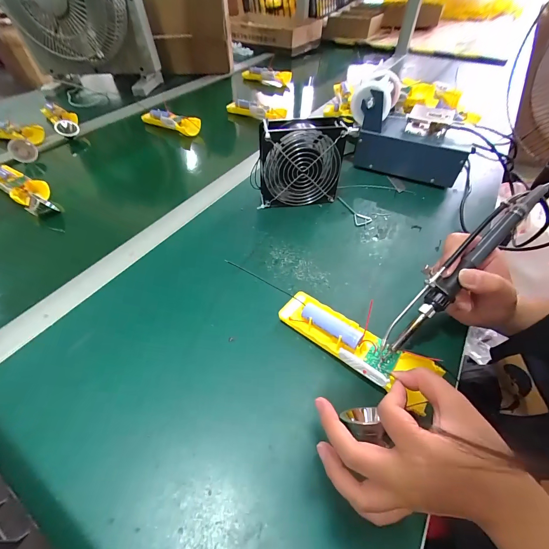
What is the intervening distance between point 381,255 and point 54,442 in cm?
41.1

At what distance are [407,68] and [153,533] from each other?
1.300 metres

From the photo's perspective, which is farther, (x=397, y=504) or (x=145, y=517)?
(x=145, y=517)

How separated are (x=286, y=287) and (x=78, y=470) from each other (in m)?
0.261

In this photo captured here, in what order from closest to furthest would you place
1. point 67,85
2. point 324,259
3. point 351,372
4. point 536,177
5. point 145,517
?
1. point 145,517
2. point 351,372
3. point 324,259
4. point 536,177
5. point 67,85

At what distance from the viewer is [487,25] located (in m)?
1.249

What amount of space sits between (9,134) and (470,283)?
86.5 centimetres

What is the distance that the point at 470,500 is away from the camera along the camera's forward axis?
0.189 m

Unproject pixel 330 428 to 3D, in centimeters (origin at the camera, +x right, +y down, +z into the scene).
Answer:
(4.3, 11.8, 21.8)

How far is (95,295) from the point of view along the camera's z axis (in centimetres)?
35.0

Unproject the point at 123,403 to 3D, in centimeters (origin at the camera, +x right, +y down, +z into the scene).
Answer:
(-14.6, 12.5, 27.5)

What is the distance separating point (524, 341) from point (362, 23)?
1.390 meters

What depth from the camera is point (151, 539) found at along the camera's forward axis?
20.7 centimetres

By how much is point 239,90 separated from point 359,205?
686 millimetres

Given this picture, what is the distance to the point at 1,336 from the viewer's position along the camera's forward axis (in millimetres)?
305

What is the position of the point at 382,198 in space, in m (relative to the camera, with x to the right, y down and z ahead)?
(0.182, -0.128, 0.476)

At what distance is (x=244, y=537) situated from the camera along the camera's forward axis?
0.685 feet

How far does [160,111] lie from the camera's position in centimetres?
64.9

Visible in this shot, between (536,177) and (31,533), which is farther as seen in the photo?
(536,177)

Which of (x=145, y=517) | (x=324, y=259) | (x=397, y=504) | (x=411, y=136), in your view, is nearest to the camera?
(x=397, y=504)

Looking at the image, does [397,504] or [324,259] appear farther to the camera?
[324,259]

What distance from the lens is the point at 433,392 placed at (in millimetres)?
229

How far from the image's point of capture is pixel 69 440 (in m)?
0.251
